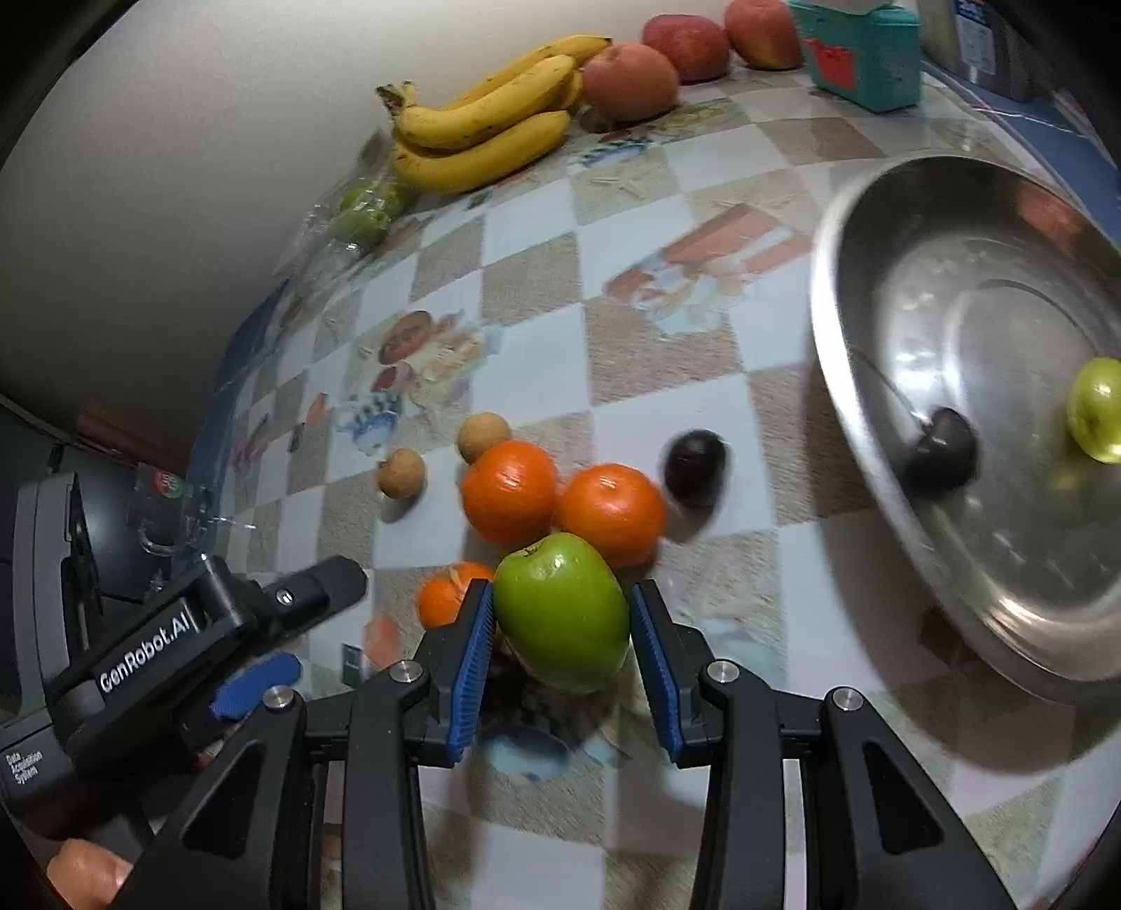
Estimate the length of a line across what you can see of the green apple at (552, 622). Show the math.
Real span ~ 3.4 cm
Endpoints: (509, 644), (620, 588)
Span in the image = sqrt((620 - 509)**2 + (644 - 588)**2) = 124 px
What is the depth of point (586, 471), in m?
0.145
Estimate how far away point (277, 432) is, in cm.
33.7
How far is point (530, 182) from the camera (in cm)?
25.8
